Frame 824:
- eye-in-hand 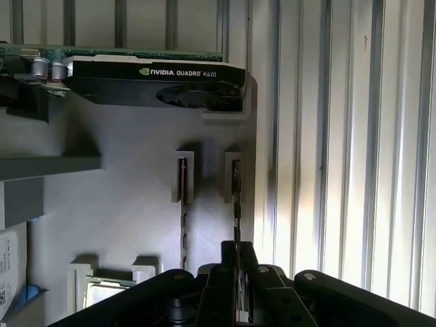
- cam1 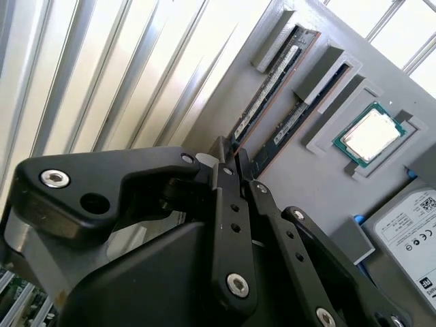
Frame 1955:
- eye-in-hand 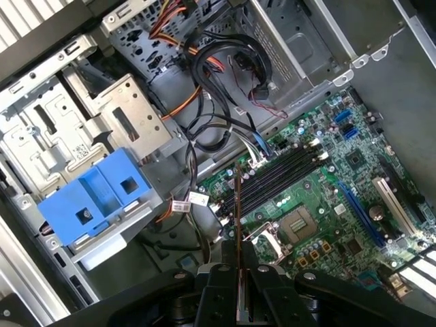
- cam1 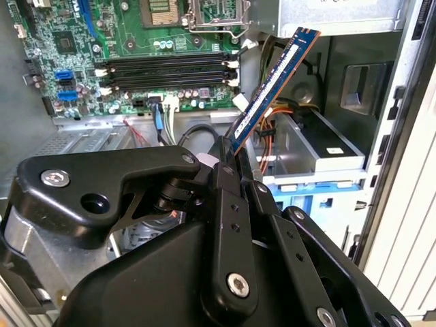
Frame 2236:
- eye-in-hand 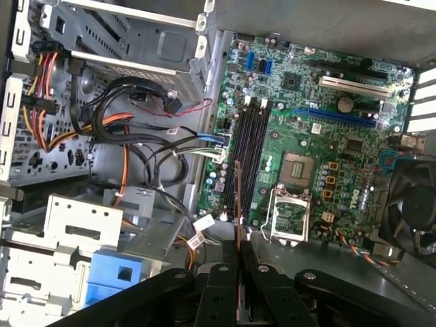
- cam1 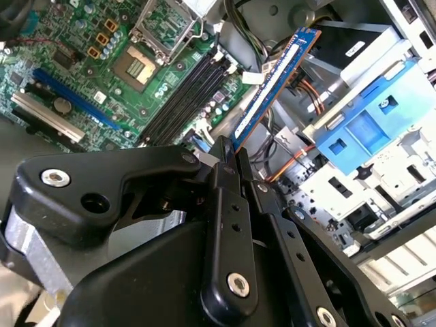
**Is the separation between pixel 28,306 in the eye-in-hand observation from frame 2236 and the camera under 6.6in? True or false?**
false

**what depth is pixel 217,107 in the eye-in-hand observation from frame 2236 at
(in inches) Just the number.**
13.7

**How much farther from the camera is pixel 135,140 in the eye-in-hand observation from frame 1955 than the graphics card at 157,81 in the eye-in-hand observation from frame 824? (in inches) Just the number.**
3.3

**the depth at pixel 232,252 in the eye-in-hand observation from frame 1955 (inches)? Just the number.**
5.4

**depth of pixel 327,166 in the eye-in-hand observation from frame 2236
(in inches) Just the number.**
13.7

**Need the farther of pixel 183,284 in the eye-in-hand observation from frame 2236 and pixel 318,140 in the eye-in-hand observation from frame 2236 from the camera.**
pixel 318,140 in the eye-in-hand observation from frame 2236

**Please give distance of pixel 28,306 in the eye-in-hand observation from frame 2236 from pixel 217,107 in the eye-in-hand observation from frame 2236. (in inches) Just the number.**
10.9

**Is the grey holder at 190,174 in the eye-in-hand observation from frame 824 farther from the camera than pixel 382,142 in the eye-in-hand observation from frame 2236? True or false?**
false

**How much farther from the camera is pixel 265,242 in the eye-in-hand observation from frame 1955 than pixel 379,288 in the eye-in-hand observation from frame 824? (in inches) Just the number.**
5.8

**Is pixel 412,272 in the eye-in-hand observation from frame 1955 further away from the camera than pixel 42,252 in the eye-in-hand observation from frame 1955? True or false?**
true

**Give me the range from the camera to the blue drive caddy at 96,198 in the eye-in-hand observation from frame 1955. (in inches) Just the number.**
8.3

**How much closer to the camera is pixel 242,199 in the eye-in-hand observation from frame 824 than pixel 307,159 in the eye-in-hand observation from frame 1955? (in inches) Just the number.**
5.6

